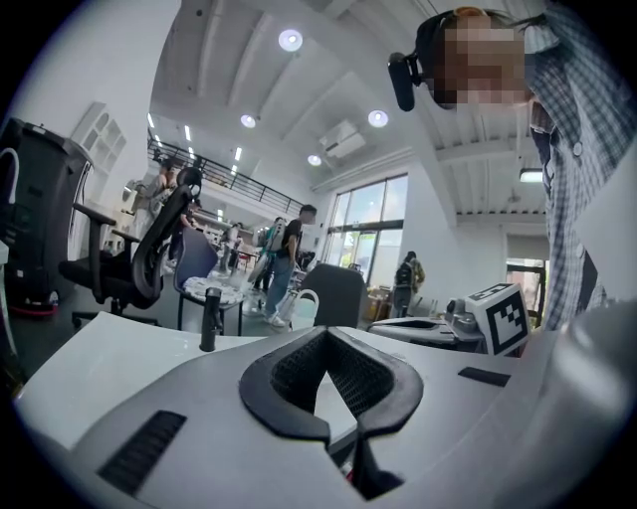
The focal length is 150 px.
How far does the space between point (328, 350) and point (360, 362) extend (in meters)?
0.030

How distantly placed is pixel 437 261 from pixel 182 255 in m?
3.832

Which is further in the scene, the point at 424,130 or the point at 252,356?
the point at 424,130

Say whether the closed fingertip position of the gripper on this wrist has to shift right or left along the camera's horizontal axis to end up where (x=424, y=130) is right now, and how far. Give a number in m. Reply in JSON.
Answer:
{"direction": "right", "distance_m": 1.076}

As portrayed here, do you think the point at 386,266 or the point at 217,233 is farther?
the point at 217,233

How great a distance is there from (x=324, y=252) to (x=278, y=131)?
4.636 metres

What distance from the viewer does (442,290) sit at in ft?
8.158

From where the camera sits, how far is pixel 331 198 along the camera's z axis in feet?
18.319

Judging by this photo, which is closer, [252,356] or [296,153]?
[252,356]

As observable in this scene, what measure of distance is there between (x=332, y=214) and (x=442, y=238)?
3.721 meters

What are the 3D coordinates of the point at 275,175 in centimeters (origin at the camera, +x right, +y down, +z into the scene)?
(-175.4, -294.6, 518.4)

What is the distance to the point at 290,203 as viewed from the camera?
5642mm

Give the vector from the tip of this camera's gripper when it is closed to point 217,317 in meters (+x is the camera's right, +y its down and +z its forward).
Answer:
(-0.263, 0.105, 0.199)

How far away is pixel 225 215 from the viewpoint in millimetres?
4786

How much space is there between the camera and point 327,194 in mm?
5800

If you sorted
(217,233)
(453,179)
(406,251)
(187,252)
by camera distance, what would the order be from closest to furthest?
(187,252) → (453,179) → (406,251) → (217,233)

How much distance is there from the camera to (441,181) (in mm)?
1660

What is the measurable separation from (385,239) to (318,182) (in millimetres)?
3846

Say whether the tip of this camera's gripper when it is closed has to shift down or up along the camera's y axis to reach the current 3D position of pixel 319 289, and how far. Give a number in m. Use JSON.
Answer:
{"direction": "down", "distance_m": 0.168}

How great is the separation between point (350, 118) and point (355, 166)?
1526mm

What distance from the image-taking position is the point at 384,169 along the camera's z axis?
13.672ft

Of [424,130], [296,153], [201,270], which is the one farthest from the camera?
[296,153]

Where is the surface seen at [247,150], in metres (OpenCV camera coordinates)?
(-2.614, -3.623, 4.381)

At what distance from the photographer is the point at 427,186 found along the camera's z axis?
317.4cm

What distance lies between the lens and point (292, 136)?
443.3 centimetres

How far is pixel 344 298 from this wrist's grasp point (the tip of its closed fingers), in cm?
79.8

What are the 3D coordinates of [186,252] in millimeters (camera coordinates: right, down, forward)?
(-855, -7, 766)
